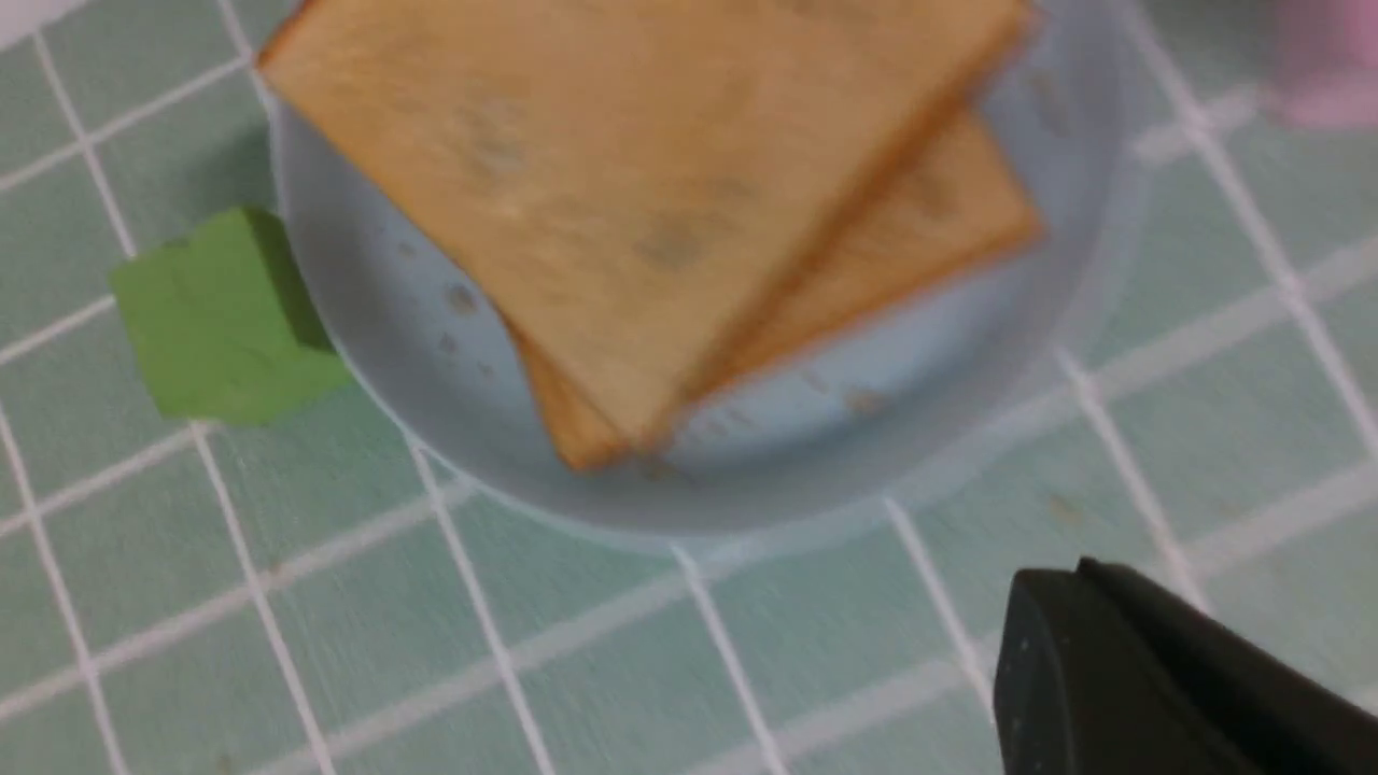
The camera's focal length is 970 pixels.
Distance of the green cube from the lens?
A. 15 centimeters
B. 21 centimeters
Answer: B. 21 centimeters
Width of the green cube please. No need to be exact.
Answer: 4 centimeters
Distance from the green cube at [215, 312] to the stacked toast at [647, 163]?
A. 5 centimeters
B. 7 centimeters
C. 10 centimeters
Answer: C. 10 centimeters
